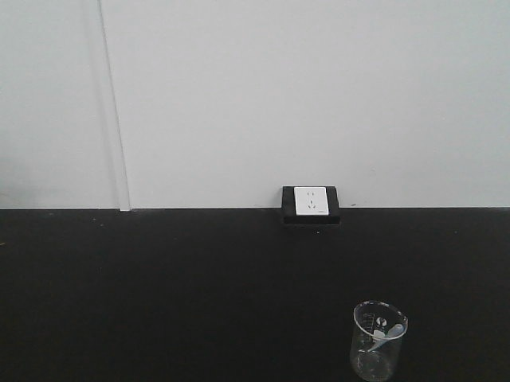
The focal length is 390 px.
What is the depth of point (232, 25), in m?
0.91
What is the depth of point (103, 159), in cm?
105.0
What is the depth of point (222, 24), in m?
0.91
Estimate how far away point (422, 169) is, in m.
1.07
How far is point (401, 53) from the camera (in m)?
0.95
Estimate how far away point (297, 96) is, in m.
0.97
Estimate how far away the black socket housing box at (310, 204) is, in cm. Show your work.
Actual size ≈ 10.9 cm
Edges: (310, 185), (310, 224)
Size in the image = 224 - 185 = 39 px
Depth = focal length · actual size / size in the image = 390 · 10.9 / 39 = 109.0 cm
